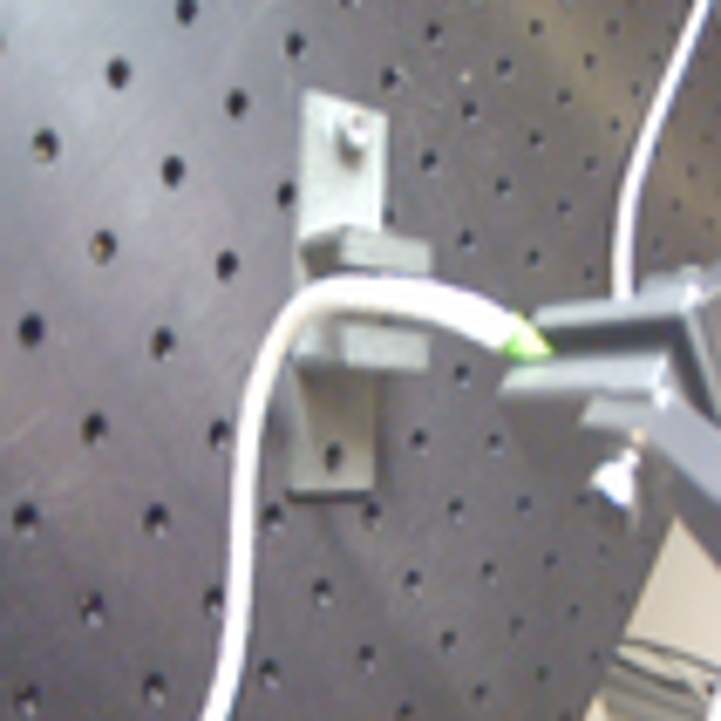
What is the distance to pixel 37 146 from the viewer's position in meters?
0.171

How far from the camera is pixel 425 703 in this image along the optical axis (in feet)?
0.771

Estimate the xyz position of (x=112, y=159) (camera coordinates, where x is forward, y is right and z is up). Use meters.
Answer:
(0.176, -0.064, 0.039)

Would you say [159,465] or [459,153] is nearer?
[159,465]

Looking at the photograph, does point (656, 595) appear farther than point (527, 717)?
Yes

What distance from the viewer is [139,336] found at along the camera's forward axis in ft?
0.593

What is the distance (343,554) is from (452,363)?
62mm

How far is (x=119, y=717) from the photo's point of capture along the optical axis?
17.5 cm

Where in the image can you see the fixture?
(350, 323)

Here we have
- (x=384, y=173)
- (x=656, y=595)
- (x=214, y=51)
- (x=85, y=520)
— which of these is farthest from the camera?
(x=656, y=595)

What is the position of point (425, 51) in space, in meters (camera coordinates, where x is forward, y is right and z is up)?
(0.235, 0.022, 0.079)

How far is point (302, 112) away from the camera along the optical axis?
207mm

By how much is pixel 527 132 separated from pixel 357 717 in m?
0.171

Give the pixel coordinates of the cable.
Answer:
(377,309)

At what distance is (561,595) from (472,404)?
7.8 cm

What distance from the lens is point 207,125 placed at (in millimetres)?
191

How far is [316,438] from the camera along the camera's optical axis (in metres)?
0.207

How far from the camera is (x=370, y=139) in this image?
218 mm
